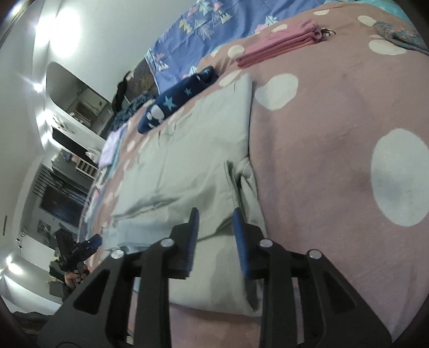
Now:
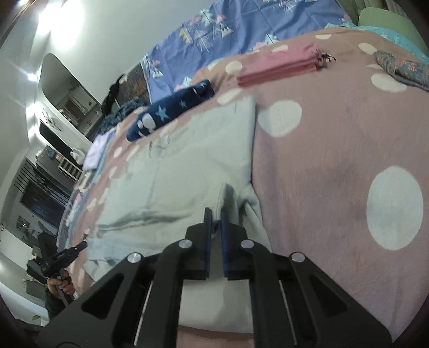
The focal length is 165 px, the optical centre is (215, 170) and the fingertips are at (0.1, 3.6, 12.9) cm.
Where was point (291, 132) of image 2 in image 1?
[287, 104]
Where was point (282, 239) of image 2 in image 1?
[279, 213]
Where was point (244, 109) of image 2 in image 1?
[241, 88]
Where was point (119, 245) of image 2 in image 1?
[131, 231]
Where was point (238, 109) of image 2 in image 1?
[237, 88]
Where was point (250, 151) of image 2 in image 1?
[247, 126]
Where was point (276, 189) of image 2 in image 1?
[272, 161]
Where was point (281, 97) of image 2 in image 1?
[278, 72]
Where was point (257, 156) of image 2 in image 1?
[253, 130]
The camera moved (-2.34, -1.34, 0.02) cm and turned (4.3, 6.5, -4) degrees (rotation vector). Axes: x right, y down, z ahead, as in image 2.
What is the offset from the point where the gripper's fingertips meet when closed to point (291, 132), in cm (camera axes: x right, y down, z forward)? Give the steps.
In image 1: (287, 104)
Lens distortion: too large to triangulate
Estimated depth ~ 18.5 cm
Right of the camera ~ 9.4 cm
Down from the camera ~ -4.7 cm
Offset = (right, down, depth) - fingertips = (9.4, -4.7, 18.5) - (0.1, 3.6, 12.9) = (9.3, -8.3, 5.6) cm
Between the fingers? no
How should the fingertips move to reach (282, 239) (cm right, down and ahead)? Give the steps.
In image 1: (279, 213)
Lens distortion: too large to triangulate
Estimated depth ~ 12.7 cm
Right of the camera ~ 5.9 cm
Down from the camera ~ 6.2 cm
Offset = (right, down, depth) - fingertips = (5.9, 6.2, 12.7) - (0.1, 3.6, 12.9) = (5.8, 2.6, -0.2) cm
Between the fingers? no
